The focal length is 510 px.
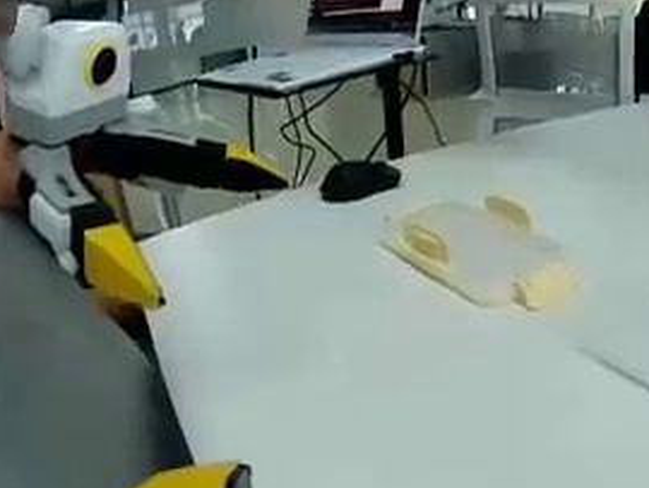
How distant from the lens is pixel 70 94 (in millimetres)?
261

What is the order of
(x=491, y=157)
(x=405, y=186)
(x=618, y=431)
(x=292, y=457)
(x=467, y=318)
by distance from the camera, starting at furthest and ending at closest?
(x=491, y=157)
(x=405, y=186)
(x=467, y=318)
(x=292, y=457)
(x=618, y=431)

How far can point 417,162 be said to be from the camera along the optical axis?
0.71 m

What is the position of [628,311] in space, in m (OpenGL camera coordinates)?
(0.218, -0.052, -0.318)

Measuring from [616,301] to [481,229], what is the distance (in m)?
0.17

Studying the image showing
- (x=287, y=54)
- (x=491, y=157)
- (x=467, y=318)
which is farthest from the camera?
(x=287, y=54)

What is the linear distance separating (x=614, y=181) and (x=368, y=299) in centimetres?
36.8

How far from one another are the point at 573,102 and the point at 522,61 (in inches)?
7.48

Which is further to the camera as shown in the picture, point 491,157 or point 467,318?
point 491,157

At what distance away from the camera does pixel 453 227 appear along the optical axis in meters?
0.48

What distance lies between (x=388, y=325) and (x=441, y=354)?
53 millimetres

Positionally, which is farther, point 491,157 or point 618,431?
point 491,157

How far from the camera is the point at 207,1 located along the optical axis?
5.31 m

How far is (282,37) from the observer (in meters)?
5.53

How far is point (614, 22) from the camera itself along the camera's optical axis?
1.08 meters

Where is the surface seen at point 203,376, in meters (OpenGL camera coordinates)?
(-0.091, -0.092, -0.348)

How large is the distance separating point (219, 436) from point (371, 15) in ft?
2.38

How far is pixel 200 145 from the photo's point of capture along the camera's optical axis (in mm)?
323

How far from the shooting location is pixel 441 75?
16.015 ft

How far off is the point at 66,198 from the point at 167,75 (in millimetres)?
5840

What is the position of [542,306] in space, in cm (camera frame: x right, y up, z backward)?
(15.9, -4.8, -34.7)

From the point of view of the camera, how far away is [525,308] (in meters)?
0.35

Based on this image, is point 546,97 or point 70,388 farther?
point 546,97
